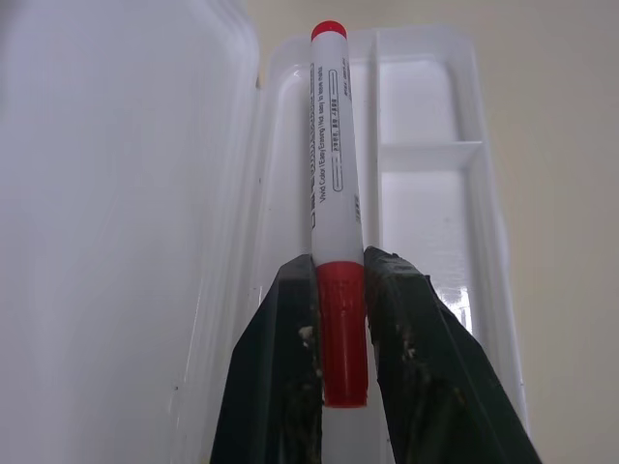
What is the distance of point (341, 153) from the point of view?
0.115m

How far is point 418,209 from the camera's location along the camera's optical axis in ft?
0.461

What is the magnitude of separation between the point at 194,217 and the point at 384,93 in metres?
0.097

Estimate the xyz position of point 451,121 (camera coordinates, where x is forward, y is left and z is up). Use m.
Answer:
(0.153, -0.057, 0.046)

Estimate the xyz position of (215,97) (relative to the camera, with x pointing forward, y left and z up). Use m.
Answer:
(0.145, 0.035, 0.053)

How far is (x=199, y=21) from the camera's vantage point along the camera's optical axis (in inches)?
5.56

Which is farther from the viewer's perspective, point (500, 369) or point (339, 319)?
point (500, 369)

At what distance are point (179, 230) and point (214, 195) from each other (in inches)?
0.92

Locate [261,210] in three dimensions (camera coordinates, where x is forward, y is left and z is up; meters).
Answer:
(0.149, 0.018, 0.010)

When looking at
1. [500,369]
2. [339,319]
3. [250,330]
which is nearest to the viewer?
[250,330]

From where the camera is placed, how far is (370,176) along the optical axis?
149 mm

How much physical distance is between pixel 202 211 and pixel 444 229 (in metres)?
0.084

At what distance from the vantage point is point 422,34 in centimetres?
17.3

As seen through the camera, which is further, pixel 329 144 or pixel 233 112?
pixel 233 112

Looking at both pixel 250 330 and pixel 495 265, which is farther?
pixel 495 265

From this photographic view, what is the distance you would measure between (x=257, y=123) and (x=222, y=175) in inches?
1.39

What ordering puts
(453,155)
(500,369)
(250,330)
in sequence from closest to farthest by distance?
1. (250,330)
2. (500,369)
3. (453,155)

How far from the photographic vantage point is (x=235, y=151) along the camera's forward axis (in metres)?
0.154

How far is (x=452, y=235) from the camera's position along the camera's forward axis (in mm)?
135

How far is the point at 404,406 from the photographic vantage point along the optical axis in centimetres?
6.6

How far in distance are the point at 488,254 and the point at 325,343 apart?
0.073 m

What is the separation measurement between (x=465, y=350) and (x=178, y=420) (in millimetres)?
84

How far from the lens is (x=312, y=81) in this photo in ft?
0.438
